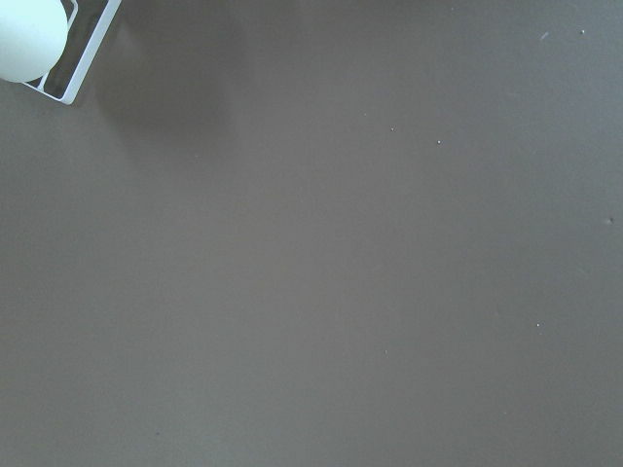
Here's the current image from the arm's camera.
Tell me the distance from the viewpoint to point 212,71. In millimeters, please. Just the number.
399
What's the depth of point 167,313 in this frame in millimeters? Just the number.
406
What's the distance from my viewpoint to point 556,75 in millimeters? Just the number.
383
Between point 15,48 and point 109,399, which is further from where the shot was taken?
point 109,399
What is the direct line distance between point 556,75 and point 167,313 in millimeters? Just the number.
395
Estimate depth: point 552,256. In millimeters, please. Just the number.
386
